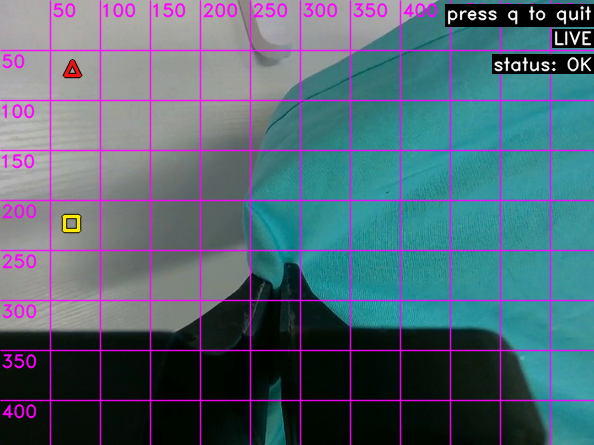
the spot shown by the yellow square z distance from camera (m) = 0.256
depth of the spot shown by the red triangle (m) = 0.249
